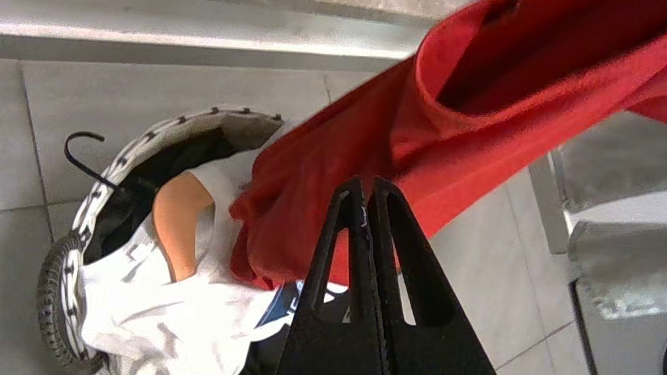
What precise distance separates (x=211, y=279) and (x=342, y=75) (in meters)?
0.76

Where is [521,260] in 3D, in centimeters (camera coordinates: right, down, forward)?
(57.1, 22.2, 132.7)

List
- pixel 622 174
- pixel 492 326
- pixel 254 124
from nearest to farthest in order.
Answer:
pixel 254 124, pixel 622 174, pixel 492 326

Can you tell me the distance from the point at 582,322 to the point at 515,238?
425mm

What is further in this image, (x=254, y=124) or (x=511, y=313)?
(x=511, y=313)

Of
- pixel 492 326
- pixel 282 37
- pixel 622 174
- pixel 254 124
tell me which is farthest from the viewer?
pixel 492 326

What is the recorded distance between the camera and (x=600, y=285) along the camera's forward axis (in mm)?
673

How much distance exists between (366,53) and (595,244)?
64.0 cm

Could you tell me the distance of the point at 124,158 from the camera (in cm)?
44.8

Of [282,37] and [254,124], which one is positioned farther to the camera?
[282,37]

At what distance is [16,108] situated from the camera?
696 millimetres

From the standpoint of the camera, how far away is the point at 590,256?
684 mm

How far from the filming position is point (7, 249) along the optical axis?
645 millimetres

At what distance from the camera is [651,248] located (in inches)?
24.82

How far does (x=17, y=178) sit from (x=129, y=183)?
0.33 m

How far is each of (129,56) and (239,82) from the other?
0.22 m

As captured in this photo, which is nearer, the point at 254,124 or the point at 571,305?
the point at 254,124

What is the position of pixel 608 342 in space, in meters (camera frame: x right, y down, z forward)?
(0.881, 0.497, 1.378)

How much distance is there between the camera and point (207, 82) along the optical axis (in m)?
0.89

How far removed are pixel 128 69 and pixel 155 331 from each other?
0.56 m

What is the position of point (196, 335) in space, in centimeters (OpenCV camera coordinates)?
(-14.1, 15.3, 44.0)

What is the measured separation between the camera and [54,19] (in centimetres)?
65.8

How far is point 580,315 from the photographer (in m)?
1.45
